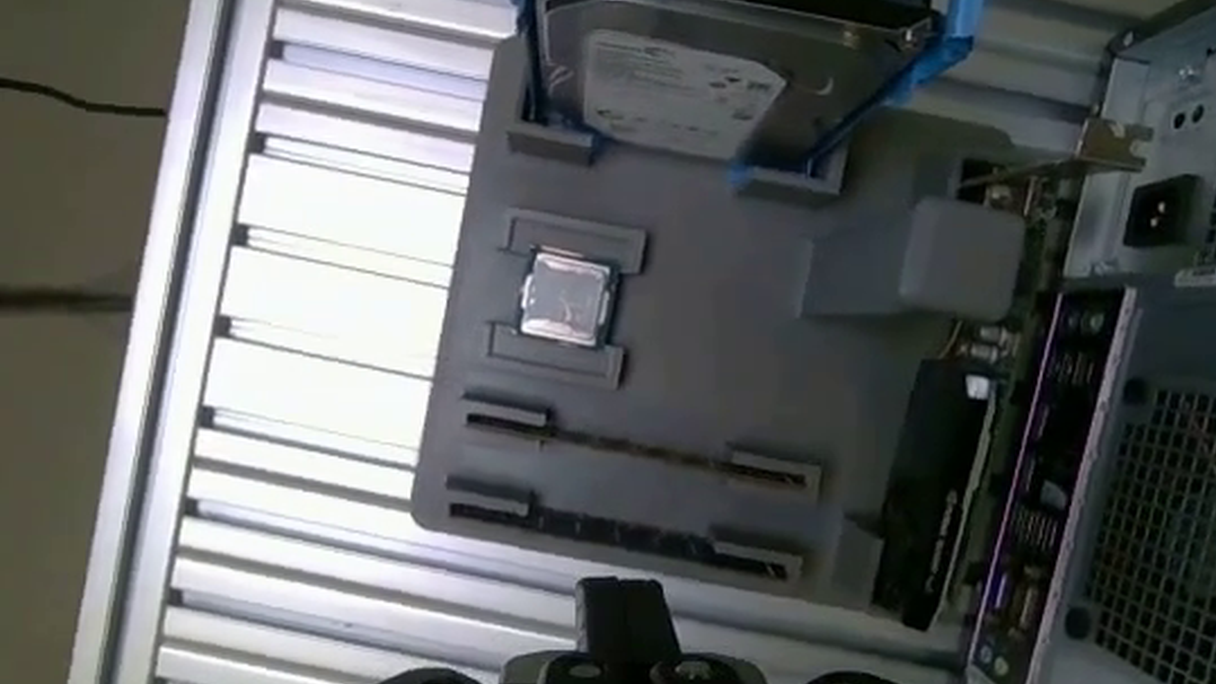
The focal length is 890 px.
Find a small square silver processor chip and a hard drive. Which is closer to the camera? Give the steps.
Small square silver processor chip: at (567, 296), depth ≈ 35.3 cm
Hard drive: at (723, 48), depth ≈ 23.9 cm
Compare the depths: 23.9 < 35.3
Closer: hard drive
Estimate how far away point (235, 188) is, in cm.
37.2
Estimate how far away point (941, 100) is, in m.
0.367
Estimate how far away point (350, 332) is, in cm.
37.4
